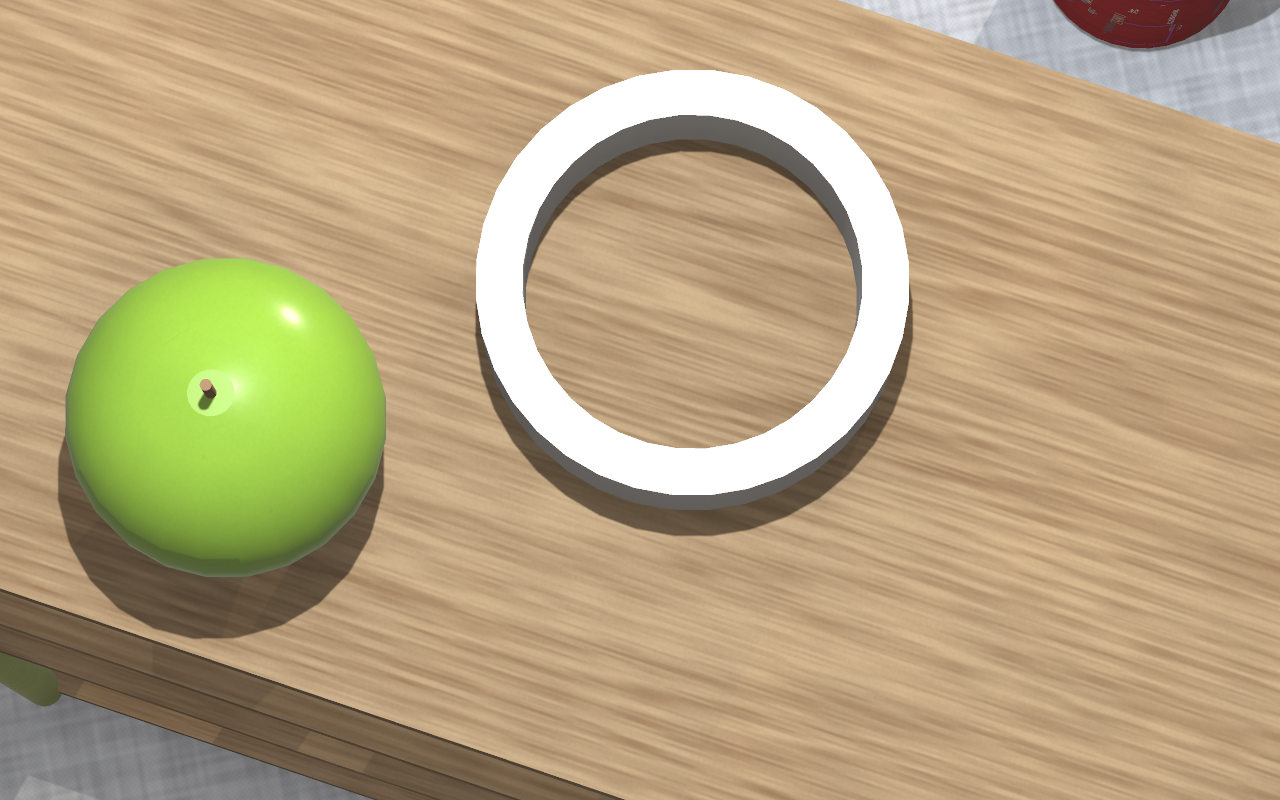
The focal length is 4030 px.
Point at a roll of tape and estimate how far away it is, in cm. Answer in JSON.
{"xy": [753, 129], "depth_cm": 90.9}
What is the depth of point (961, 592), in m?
0.91
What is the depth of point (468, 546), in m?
0.92
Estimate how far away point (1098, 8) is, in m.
1.34
